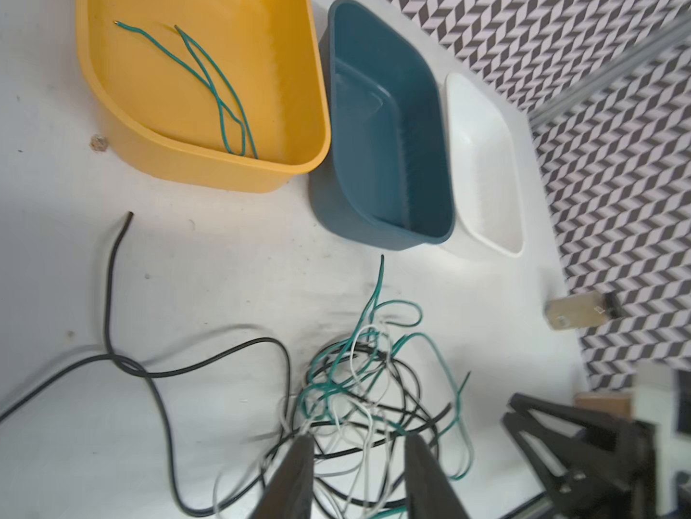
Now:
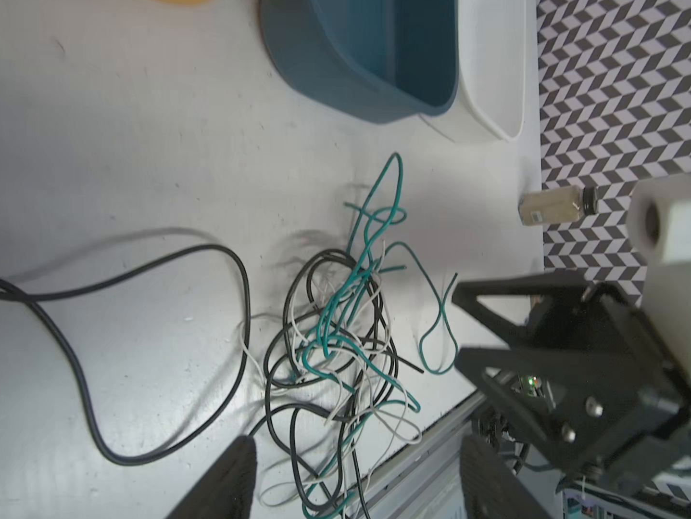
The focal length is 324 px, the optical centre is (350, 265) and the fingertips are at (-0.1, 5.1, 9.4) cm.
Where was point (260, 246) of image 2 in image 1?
[300, 338]
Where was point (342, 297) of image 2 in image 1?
[362, 374]
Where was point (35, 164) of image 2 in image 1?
[168, 290]
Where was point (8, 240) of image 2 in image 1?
[145, 338]
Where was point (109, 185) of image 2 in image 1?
[206, 302]
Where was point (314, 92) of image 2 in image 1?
[345, 233]
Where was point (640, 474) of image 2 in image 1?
out of view
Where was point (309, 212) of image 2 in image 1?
[338, 315]
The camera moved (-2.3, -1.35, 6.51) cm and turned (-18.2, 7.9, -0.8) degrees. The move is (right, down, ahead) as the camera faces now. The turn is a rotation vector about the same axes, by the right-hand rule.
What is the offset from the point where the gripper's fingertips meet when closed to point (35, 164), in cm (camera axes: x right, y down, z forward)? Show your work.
In image 1: (168, 290)
Lens distortion: small
Without the rotation = (168, 290) rotated by (18.2, -7.9, 0.8) degrees = (97, 179)
Shift in x = 97 − 35 = 62 px
Pixels from centre = 97 − 350 = -253 px
Depth = (focal length × move right − pixels from centre × move ahead) ÷ shift = (324 × (-2.3) − (-253) × 6.51) ÷ 62 = (-745.2 − (-1647.03)) ÷ 62 = 901.83 ÷ 62 = 14.5 cm
Right of the camera ≈ -14.3 cm
Down from the camera ≈ -4.3 cm
From the fingertips = (right, down, depth) − fingertips = (-14.3, -4.3, 14.5) − (-0.1, 5.1, 9.4) = (-14.2, -9.4, 5.1) cm
Between the fingers? no
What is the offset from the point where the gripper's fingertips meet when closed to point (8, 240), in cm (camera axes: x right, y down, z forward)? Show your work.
In image 1: (145, 338)
Lens distortion: small
Without the rotation = (145, 338) rotated by (18.2, -7.9, 0.8) degrees = (81, 232)
Shift in x = 81 − 8 = 73 px
Pixels from centre = 81 − 350 = -269 px
Depth = (focal length × move right − pixels from centre × move ahead) ÷ shift = (324 × (-2.3) − (-269) × 6.51) ÷ 73 = (-745.2 − (-1751.19)) ÷ 73 = 1005.99 ÷ 73 = 13.8 cm
Right of the camera ≈ -14.7 cm
Down from the camera ≈ -1.0 cm
From the fingertips = (right, down, depth) − fingertips = (-14.7, -1.0, 13.8) − (-0.1, 5.1, 9.4) = (-14.6, -6.1, 4.4) cm
Between the fingers? no
